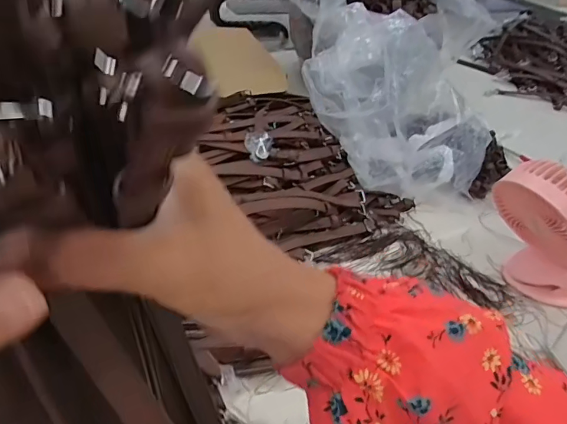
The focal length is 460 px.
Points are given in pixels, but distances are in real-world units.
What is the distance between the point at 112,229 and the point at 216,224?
0.042 metres

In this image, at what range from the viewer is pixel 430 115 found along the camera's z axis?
775 mm

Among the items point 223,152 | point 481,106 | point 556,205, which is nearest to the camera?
point 556,205

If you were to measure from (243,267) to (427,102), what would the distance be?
0.670 meters

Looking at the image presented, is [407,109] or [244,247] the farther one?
[407,109]

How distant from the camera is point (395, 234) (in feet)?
2.274

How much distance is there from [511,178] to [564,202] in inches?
2.72

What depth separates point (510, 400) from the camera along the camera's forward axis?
0.764ft

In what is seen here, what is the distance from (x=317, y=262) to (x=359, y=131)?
24.0cm

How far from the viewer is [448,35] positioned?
34.65 inches

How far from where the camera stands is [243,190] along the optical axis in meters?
0.647

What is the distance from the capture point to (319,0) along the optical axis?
86.0 cm

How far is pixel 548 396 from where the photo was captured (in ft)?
0.791

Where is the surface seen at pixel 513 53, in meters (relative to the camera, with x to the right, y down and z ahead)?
(0.626, -0.433, 1.190)

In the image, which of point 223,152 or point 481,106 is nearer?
point 223,152

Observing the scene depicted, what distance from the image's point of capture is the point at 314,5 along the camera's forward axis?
2.846 feet

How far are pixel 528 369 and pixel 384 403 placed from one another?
9.6cm

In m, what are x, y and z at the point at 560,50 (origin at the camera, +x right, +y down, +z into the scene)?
(0.715, -0.416, 1.119)

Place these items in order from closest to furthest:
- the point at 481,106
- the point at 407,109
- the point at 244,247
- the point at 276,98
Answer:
the point at 244,247 → the point at 407,109 → the point at 276,98 → the point at 481,106

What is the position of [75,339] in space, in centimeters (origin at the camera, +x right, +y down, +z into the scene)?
(-8.2, 5.0, 19.4)

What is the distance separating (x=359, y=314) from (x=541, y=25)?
4.486 ft

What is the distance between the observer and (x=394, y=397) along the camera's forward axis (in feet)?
0.694

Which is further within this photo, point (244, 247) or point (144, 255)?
point (244, 247)
